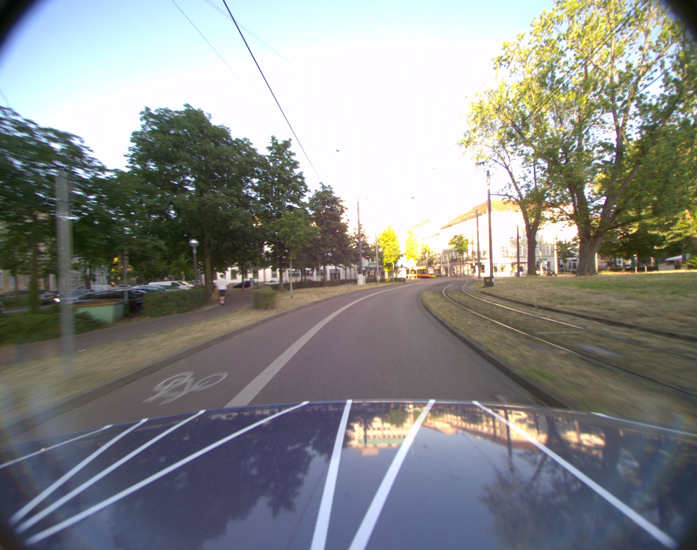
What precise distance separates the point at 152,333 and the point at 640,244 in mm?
66435

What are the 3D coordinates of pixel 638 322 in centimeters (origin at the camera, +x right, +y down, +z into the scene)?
(698, 108, 592)

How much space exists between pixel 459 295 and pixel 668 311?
9.47 metres

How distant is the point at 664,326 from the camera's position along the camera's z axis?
17.6 ft

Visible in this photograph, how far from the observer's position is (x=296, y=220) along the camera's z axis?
47.1 feet

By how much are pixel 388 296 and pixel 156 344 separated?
14.0 m

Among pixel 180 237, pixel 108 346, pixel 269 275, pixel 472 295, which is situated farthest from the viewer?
pixel 269 275

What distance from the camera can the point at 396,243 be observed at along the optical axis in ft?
148

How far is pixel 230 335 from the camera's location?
21.6ft

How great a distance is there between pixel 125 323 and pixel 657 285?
2449cm

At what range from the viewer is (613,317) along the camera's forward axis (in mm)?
6502

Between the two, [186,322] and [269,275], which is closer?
[186,322]

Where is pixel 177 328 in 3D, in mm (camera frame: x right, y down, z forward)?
(-5792, 1719, 8223)

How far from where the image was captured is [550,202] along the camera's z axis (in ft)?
66.1

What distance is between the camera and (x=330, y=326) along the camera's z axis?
7877 millimetres

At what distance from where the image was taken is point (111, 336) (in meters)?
7.65

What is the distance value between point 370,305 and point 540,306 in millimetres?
7158

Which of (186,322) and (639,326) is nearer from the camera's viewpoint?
(639,326)

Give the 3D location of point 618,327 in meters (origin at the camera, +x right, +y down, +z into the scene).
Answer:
(6.42, 1.19, 5.84)

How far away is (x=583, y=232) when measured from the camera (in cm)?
1868

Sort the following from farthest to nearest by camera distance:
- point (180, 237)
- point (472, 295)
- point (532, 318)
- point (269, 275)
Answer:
point (269, 275), point (180, 237), point (472, 295), point (532, 318)

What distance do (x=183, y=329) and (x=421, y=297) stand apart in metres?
12.8

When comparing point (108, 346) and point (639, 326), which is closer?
point (639, 326)
